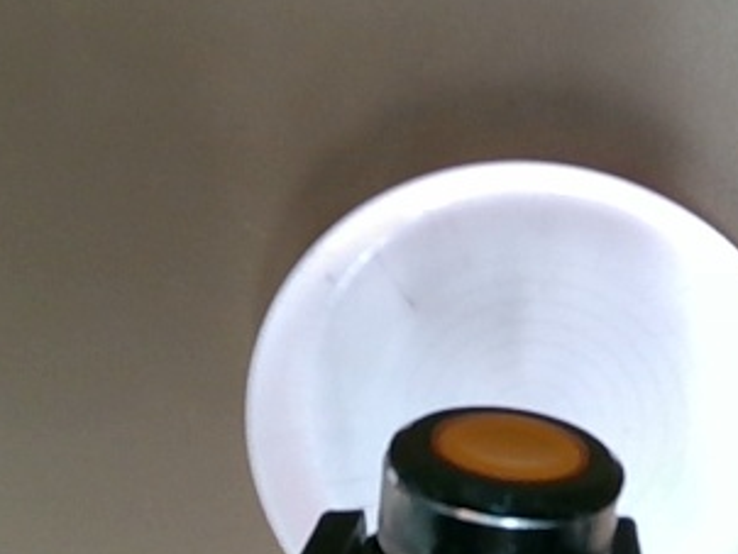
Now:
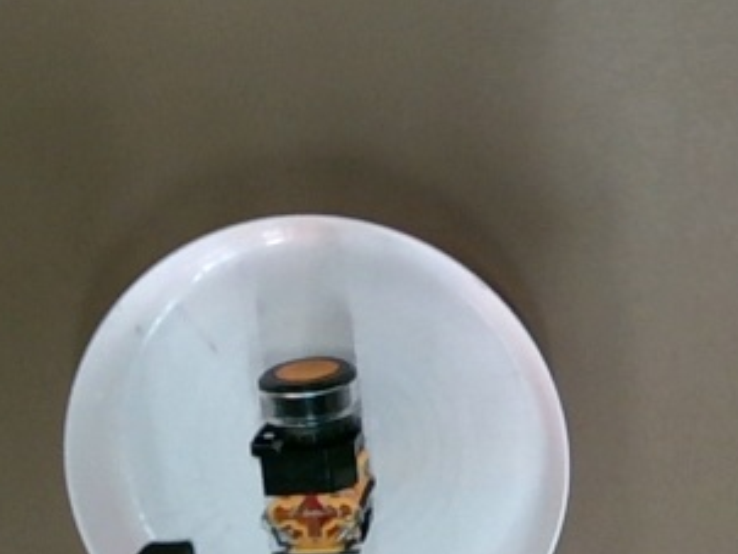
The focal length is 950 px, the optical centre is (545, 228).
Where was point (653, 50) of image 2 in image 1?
out of view
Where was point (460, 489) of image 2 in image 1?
[683, 481]
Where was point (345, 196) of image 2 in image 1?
[571, 138]
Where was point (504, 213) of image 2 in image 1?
out of view
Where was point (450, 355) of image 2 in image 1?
[685, 330]
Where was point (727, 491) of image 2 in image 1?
out of view
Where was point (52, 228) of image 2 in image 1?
[236, 158]
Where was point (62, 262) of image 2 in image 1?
[245, 197]
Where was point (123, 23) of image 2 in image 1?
out of view
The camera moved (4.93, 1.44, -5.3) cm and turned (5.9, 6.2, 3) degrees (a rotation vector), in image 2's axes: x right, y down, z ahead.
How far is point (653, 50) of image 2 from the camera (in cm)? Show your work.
Match in image 1: out of view, so can't triangulate
Depth ≈ 34.2 cm
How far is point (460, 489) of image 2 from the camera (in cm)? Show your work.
Match in image 1: (683, 481)
Lens distortion: small
Corrected for the turn = (683, 481) rotated by (-5.9, -6.2, -3) degrees = (598, 581)
Parallax in x = 598 - 460 = 138 px
Pixels from centre = 598 - 545 = 53 px
Depth = (focal length · move right - pixels from centre · move ahead) / parallax = (950 · 4.93 - 53 · (-5.3)) / 138 = (4683.5 - (-280.9)) / 138 = 4964.4 / 138 = 36.0 cm
